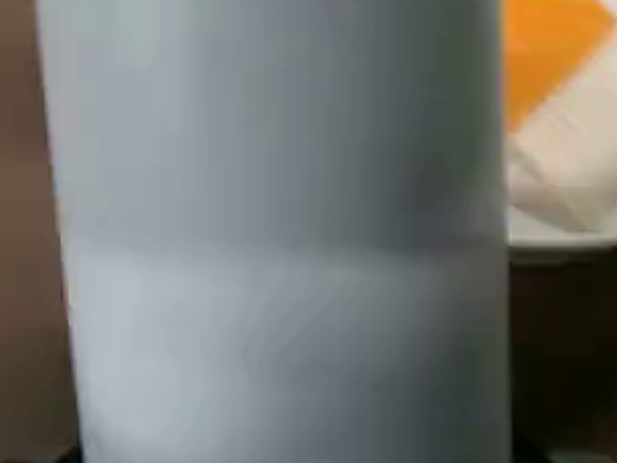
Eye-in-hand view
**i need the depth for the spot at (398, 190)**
Approx. 83 mm.

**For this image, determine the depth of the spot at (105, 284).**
Approx. 91 mm.

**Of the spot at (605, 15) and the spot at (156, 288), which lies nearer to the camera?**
The spot at (156, 288).

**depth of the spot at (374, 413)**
Approx. 89 mm.

